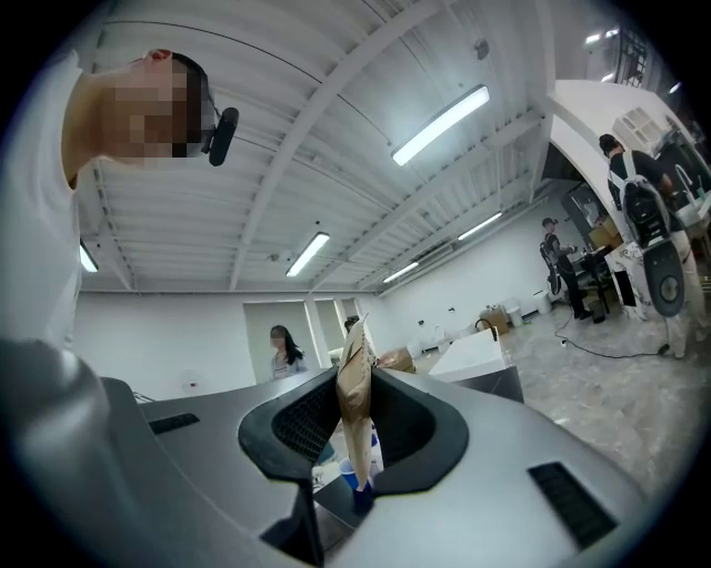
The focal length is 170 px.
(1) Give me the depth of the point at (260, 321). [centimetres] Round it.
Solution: 314
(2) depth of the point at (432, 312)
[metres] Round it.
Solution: 4.60
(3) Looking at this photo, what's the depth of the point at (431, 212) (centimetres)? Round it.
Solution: 291
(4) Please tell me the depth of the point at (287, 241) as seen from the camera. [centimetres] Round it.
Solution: 248
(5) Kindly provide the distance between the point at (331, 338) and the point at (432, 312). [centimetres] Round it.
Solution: 294
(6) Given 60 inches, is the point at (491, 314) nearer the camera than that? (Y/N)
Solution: N
